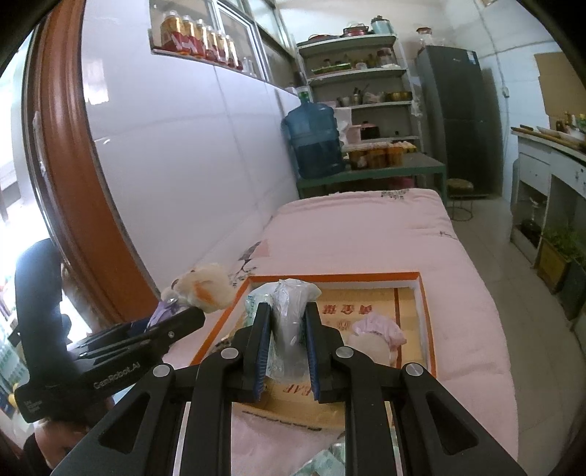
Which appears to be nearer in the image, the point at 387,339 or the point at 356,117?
the point at 387,339

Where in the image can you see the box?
(425,293)

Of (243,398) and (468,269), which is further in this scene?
(468,269)

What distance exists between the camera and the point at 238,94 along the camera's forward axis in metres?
0.645

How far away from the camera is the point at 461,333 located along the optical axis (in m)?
0.224

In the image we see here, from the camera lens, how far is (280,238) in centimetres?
60.2

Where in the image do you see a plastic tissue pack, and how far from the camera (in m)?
[289, 311], 0.111 m

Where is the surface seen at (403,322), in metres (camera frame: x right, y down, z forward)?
(0.156, 0.098, 0.271)

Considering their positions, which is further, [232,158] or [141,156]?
[232,158]

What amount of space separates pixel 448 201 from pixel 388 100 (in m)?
1.114

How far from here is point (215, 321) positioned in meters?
0.379

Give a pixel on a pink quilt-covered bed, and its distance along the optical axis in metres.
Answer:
(366, 227), 0.531 metres

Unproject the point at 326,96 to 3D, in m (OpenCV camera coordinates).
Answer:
(0.380, -1.569, 1.895)

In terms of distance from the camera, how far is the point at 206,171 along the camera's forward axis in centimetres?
49.8

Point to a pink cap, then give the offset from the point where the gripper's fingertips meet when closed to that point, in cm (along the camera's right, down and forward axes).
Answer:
[375, 335], offset (8.8, 5.1, 8.1)

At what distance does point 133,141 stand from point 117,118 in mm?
57

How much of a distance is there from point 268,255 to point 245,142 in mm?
415

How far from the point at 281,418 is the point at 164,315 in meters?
0.167

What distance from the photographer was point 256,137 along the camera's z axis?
77.2 centimetres

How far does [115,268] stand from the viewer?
27.3 centimetres

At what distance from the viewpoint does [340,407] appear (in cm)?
20.1
